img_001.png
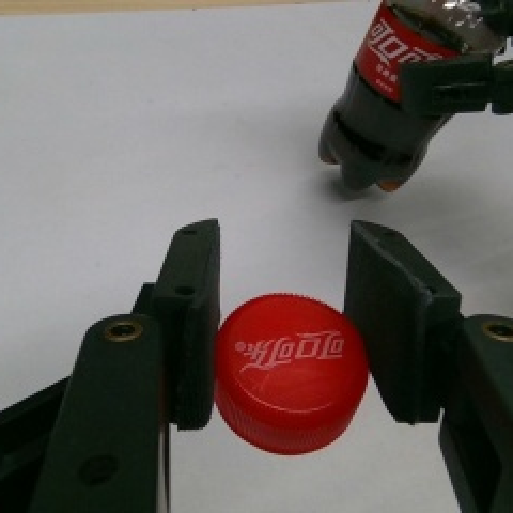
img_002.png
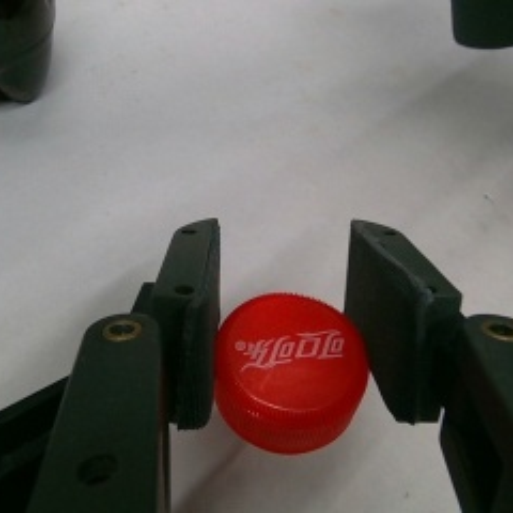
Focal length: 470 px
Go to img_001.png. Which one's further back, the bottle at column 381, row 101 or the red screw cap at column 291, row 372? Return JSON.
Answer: {"result": "bottle"}
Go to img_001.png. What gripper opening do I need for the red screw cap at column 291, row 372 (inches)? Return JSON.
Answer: {"result_in": 1.2}
